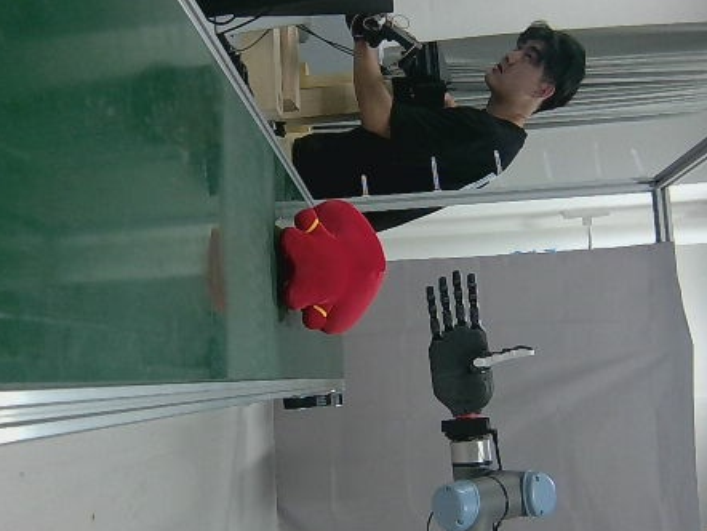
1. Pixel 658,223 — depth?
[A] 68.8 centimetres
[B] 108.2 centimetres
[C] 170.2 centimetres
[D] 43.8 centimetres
[C] 170.2 centimetres
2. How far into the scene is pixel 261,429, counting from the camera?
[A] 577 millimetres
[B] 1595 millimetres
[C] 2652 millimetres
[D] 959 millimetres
[B] 1595 millimetres
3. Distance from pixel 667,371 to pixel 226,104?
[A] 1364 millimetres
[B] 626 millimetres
[A] 1364 millimetres
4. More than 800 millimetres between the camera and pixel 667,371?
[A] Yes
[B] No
[A] Yes
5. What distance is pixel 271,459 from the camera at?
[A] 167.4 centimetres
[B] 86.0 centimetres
[A] 167.4 centimetres
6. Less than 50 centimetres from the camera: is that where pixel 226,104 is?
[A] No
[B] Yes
[A] No
